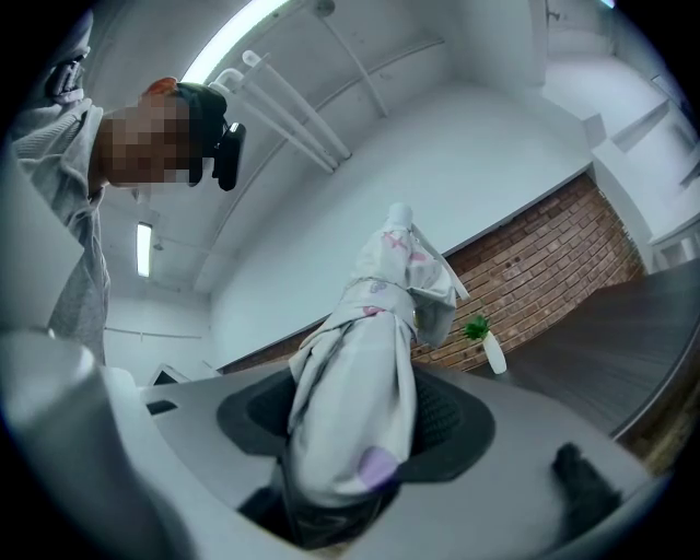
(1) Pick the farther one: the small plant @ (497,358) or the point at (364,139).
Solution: The point at (364,139) is deeper.
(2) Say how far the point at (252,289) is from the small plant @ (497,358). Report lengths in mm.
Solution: I'd say 2445 millimeters.
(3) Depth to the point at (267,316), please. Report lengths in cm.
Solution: 169.2 centimeters or so.
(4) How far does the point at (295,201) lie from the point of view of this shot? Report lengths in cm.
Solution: I'd say 182.0 centimeters.
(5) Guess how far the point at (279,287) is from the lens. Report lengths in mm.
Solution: Estimated at 1656 millimeters.
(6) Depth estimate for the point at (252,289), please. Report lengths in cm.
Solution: I'd estimate 198.5 centimeters.
